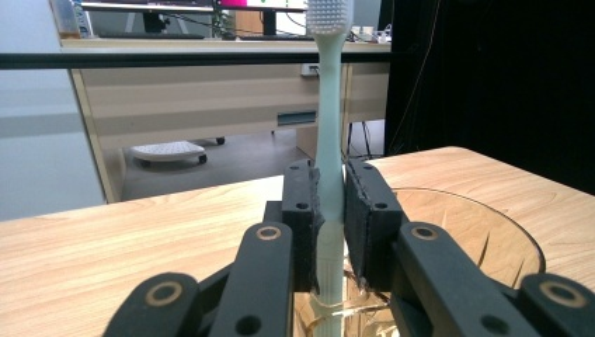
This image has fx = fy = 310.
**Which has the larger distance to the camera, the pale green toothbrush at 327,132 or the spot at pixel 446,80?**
spot at pixel 446,80

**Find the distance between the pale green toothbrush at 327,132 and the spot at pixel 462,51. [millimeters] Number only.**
1393

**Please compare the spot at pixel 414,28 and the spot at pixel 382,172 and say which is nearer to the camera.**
spot at pixel 382,172

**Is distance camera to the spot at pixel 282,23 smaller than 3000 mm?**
yes

